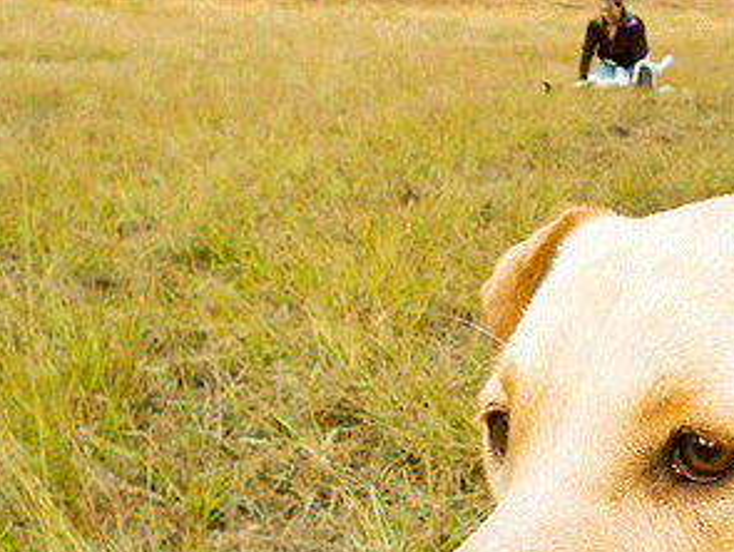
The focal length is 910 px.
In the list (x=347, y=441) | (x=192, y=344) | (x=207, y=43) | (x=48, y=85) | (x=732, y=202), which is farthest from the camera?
(x=207, y=43)

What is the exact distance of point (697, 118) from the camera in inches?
318

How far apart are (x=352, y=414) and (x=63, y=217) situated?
9.89 ft

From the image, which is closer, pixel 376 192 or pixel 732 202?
pixel 732 202

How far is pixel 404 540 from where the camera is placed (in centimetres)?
245

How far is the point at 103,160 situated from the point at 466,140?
2.74 metres

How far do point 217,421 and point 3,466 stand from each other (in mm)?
769

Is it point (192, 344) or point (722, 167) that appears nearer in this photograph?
point (192, 344)

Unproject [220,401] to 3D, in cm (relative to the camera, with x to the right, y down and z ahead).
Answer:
(-52, 46, 337)

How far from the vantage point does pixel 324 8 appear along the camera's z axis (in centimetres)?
2313

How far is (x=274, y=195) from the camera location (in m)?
5.94

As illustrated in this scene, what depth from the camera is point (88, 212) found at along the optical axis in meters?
5.83

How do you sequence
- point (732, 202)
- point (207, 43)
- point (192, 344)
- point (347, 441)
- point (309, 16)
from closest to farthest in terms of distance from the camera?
point (732, 202) → point (347, 441) → point (192, 344) → point (207, 43) → point (309, 16)

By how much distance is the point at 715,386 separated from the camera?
4.29 feet

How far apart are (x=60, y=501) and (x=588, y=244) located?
1.76 m

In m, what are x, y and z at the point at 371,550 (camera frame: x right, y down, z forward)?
(0.01, 0.75, 2.46)

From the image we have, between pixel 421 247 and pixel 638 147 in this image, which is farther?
pixel 638 147

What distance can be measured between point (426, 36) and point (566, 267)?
16.6m

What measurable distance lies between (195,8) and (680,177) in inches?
698

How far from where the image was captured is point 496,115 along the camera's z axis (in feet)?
27.5

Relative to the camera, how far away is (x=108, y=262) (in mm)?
4985

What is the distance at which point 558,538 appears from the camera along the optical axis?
1.31 metres

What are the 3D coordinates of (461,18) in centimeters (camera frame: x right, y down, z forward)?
(229, -602, 2194)
